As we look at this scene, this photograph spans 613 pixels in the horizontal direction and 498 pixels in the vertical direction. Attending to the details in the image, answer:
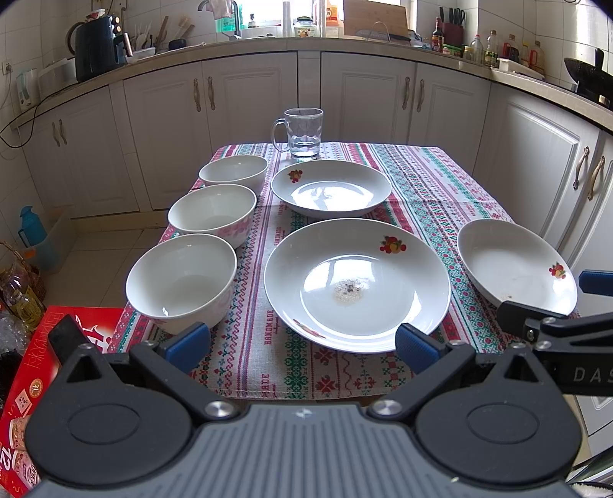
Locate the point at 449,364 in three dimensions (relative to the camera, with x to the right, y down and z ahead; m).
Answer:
(0.045, 0.033, 0.075)

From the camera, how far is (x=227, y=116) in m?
1.016

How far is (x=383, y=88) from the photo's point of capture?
94.8 cm

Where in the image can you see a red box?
(34, 367)

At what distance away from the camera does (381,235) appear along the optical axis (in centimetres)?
32.5

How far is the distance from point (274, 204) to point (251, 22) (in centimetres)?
140.0

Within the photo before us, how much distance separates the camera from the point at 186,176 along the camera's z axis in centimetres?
117.8

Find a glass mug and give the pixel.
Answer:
[301,132]

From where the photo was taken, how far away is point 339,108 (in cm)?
101.1

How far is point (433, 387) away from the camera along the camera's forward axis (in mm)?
66

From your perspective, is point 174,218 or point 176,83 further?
point 176,83

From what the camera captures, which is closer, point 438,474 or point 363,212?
point 438,474

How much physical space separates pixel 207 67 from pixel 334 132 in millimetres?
576

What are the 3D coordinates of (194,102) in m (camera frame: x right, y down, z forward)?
(-0.438, -0.623, 0.961)

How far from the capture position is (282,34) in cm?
112.0

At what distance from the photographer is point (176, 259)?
277 mm

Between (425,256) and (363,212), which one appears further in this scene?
(363,212)

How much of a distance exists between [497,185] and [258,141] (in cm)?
103.1

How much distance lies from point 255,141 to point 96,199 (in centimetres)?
92.9
